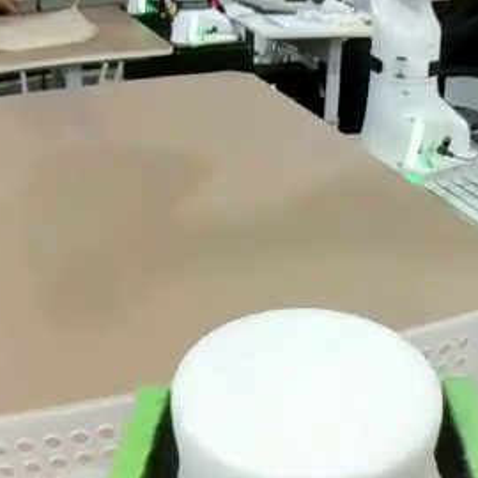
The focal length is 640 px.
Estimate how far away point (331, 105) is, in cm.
222.9
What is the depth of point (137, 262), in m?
0.494
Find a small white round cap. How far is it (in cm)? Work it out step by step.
Pixel: (305, 409)
Edge pixels: (174, 422), (439, 422)
Apparent span = 439 − 174 = 265 px
True span ≈ 4.8 cm
Depth = focal length × true span / apparent span = 640 × 4.8 / 265 = 11.6 cm
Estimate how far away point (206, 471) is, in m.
0.105
